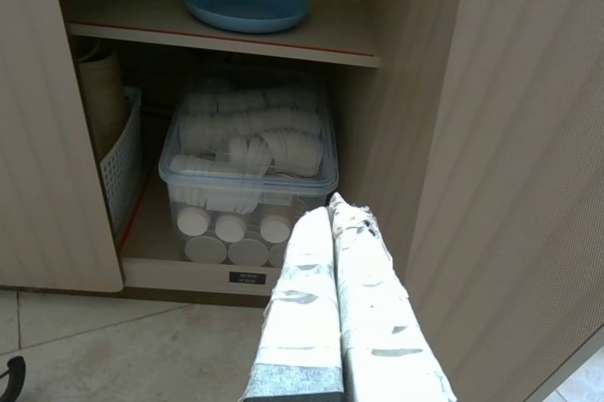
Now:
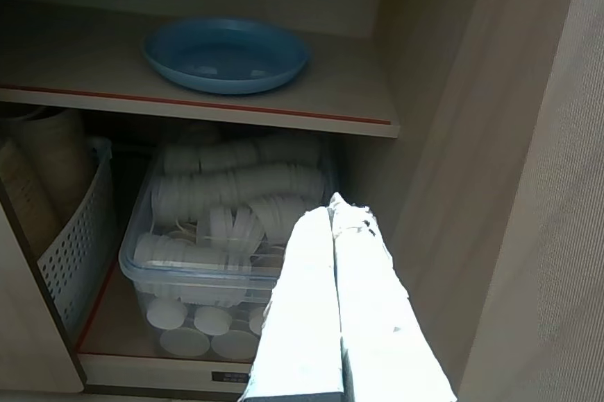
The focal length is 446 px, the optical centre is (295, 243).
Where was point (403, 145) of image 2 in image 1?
[382, 68]
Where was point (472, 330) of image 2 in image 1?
[424, 171]
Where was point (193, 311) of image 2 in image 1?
[215, 219]
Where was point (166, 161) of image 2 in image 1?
[190, 105]
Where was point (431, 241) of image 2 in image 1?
[399, 126]
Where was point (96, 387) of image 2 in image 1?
[132, 289]
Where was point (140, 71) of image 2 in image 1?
[179, 16]
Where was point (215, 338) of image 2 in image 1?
[232, 246]
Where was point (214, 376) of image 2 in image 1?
[231, 276]
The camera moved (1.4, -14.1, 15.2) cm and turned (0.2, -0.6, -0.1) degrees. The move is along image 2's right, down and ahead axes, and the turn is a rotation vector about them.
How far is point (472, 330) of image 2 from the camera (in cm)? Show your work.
Same point in image 1: (424, 171)
Lens distortion: small
Corrected for the turn = (424, 171) rotated by (-0.2, 0.6, 0.1) degrees = (429, 173)
Shift in y = 173 - 330 = -157 px
Pixels from centre = 173 - 243 = -70 px
Depth = (focal length × move down - pixels from centre × move ahead) / shift = (446 × (-14.1) - (-70) × 15.2) / (-157) = (-6288.6 - (-1064)) / (-157) = -5224.6 / (-157) = 33.3 cm
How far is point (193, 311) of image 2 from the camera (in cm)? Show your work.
Same point in image 1: (215, 219)
Lens distortion: small
Corrected for the turn = (215, 219) rotated by (-0.2, 0.6, 0.1) degrees = (220, 220)
Shift in y = 220 - 311 = -91 px
Pixels from centre = 220 - 243 = -23 px
Depth = (focal length × move down - pixels from centre × move ahead) / shift = (446 × (-14.1) - (-23) × 15.2) / (-91) = (-6288.6 - (-349.6)) / (-91) = -5939 / (-91) = 65.3 cm
